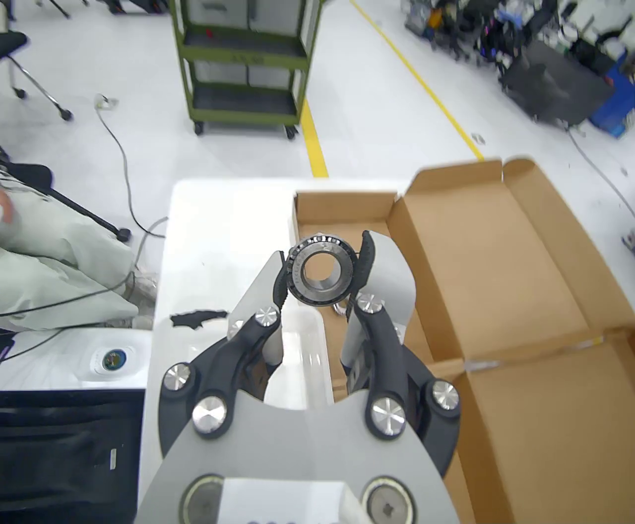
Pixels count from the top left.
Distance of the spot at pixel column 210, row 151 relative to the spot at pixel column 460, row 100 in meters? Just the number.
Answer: 2.52
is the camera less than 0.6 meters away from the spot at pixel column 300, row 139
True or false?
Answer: False
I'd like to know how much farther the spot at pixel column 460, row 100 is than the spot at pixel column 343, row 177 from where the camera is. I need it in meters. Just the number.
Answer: 0.90
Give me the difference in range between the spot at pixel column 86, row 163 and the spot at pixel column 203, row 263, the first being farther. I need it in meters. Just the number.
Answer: 0.75
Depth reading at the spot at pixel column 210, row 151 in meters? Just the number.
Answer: 1.35
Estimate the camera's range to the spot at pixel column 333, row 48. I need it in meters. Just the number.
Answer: 2.33
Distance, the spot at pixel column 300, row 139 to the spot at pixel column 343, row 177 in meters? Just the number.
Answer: 0.39
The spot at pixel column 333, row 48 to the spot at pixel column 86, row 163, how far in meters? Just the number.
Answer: 2.42
